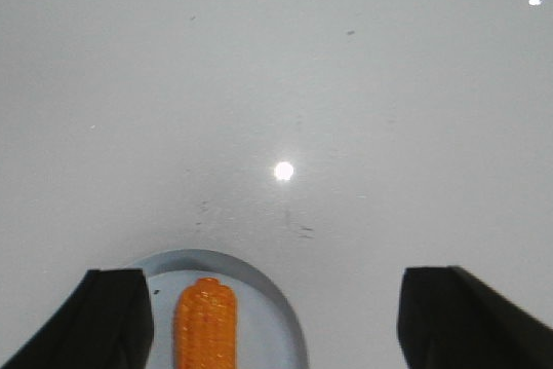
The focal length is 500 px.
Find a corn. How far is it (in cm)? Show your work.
Position in the image: (205, 316)
Opposite edges: (176, 354), (235, 353)
Size in the image = sqrt((235 - 176)^2 + (354 - 353)^2) = 59 px
Physical size: about 4.0 cm
Distance from the camera = focal length * physical size / size in the image = 500 * 4.0 / 59 = 33.9 cm
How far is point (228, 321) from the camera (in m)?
0.348
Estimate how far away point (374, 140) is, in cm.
46.2
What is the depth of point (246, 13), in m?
0.525
